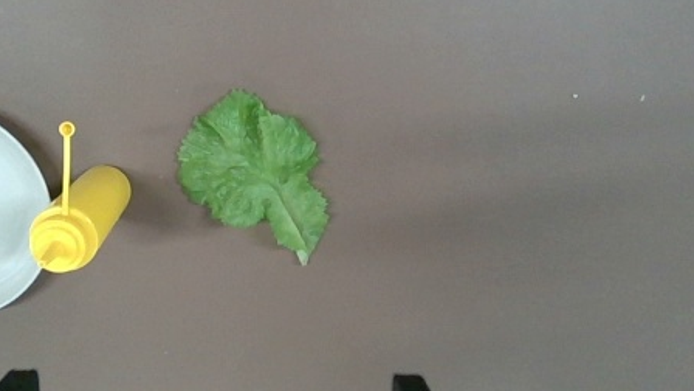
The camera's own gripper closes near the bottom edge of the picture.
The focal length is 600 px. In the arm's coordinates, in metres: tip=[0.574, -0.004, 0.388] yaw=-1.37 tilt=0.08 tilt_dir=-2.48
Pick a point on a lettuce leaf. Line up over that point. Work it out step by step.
Lettuce leaf: at (248, 159)
Going straight down, the gripper lands at: (229, 157)
Offset right in the picture: about 0.017 m
Offset up in the picture: about -0.001 m
Picture right, in the arm's axes = (cos(yaw), sin(yaw)) = (cos(-1.37), sin(-1.37)) = (0.199, -0.980)
Picture up, in the arm's axes = (-sin(yaw), cos(yaw)) = (0.980, 0.199)
Move = offset right * picture right + offset up * picture up = 0.017 * (0.199, -0.980) + (-0.001) * (0.980, 0.199) = (0.002, -0.017) m
New position = tip + move = (0.574, -0.004) + (0.002, -0.017) = (0.576, -0.021) m
Length of the move = sqrt(0.002^2 + (-0.017)^2) = 0.017 m
Lined up before the move (within 0.02 m)? 0.017 < 0.02, so yes
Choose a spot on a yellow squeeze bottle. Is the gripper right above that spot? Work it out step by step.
Yellow squeeze bottle: at (68, 230)
Going straight down, the gripper lands at: (229, 157)
Offset right in the picture: about -0.107 m
Offset up in the picture: about -0.024 m
Picture right, in the arm's axes = (cos(yaw), sin(yaw)) = (cos(-1.37), sin(-1.37)) = (0.199, -0.980)
Picture up, in the arm's axes = (-sin(yaw), cos(yaw)) = (0.980, 0.199)
Move = offset right * picture right + offset up * picture up = -0.107 * (0.199, -0.980) + (-0.024) * (0.980, 0.199) = (-0.045, 0.100) m
New position = tip + move = (0.574, -0.004) + (-0.045, 0.100) = (0.529, 0.096) m
Length of the move = sqrt((-0.045)^2 + 0.100^2) = 0.110 m
Lined up (within 0.02 m)? 0.110 >= 0.02, so no
